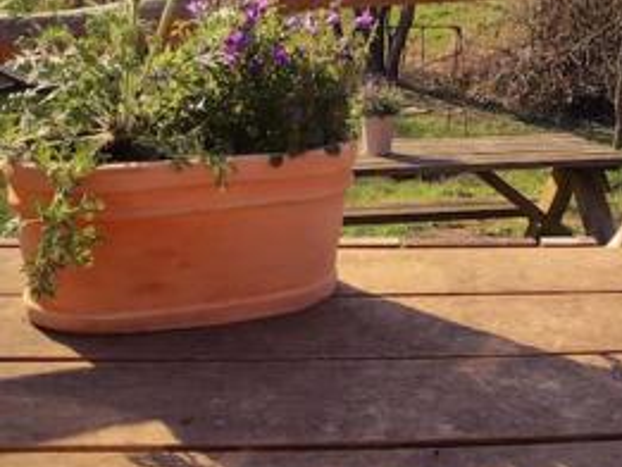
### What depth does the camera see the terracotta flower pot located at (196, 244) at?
2.068 m from the camera.

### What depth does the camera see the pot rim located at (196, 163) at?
2.030 m from the camera.

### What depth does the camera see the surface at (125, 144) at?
2.082 m from the camera.

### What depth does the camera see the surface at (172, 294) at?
2.075 m from the camera.

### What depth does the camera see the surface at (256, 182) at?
2.076 m from the camera.

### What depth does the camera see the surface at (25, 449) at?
1.788 m from the camera.

